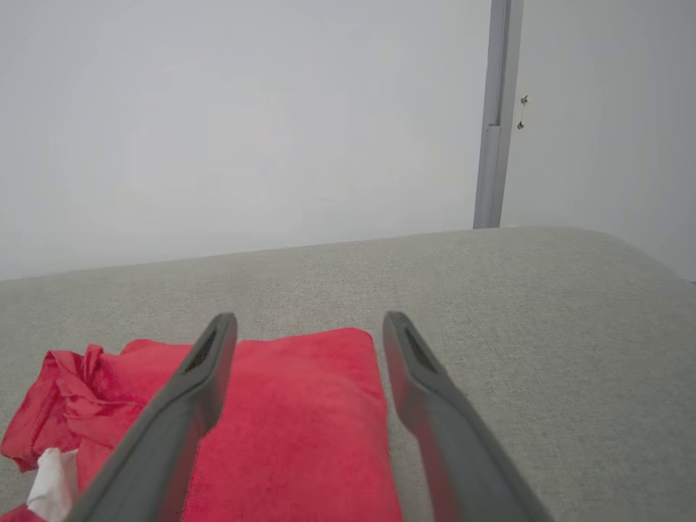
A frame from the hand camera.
For my depth test, please say which of pixel [502, 291] and pixel [178, 183] is the farther object. Format: JSON

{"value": "pixel [178, 183]"}

Let me know the depth of pixel [626, 386]. Answer in centimetres. Format: JSON

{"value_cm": 24.2}

From this vantage point, how far off is pixel [140, 274]? Answer in centimetres. Format: JSON

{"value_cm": 42.6}

Could you estimate how far pixel [62, 315] is from the camera? Answer in centimetres. Format: JSON

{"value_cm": 35.5}

What's the distance between pixel [666, 46] and pixel [62, 315]? Answer in centimetres. Format: JSON

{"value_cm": 87.6}

